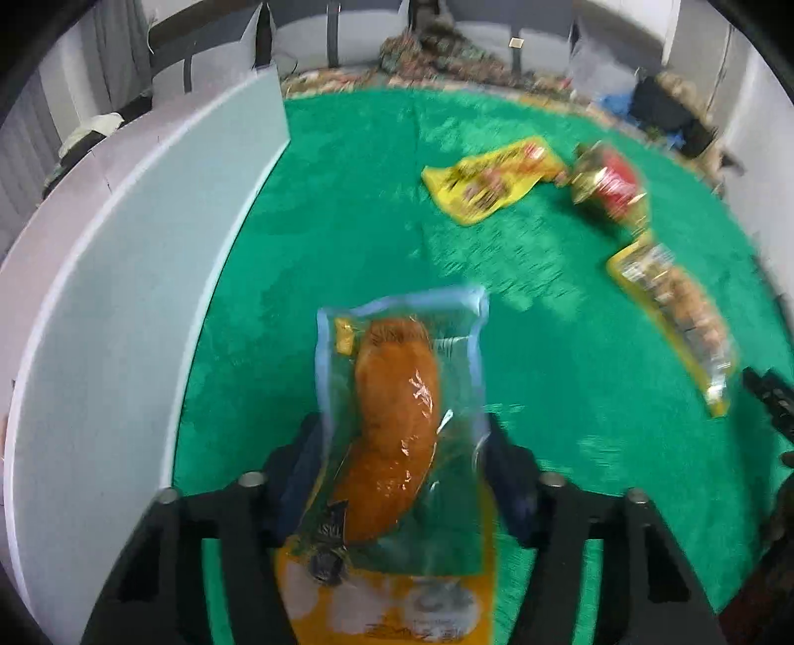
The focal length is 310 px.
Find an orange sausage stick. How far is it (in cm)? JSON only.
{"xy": [387, 464], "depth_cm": 9.7}
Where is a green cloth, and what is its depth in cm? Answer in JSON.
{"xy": [585, 384], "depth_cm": 14.5}
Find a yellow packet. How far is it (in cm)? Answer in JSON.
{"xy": [481, 184], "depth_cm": 21.6}
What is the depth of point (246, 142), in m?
0.180
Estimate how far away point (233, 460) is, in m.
0.124
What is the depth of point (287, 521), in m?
0.066
